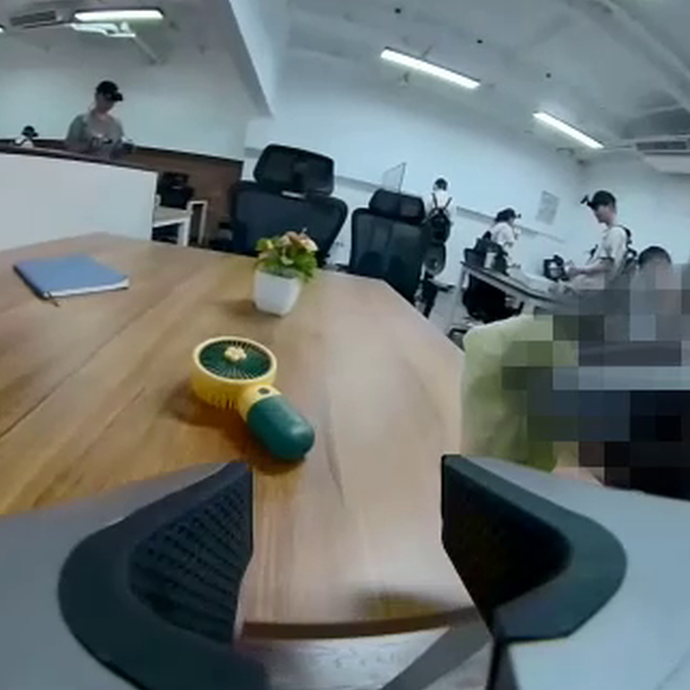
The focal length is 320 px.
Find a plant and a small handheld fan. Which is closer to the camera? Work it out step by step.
Plant: pixel (290, 258), depth: about 53.4 cm
Small handheld fan: pixel (232, 371), depth: about 28.7 cm
Compare the depths: 28.7 < 53.4
Closer: small handheld fan
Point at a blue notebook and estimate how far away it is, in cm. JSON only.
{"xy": [65, 275], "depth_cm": 46.9}
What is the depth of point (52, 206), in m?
0.688
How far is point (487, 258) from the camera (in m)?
3.023
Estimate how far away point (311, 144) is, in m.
4.629
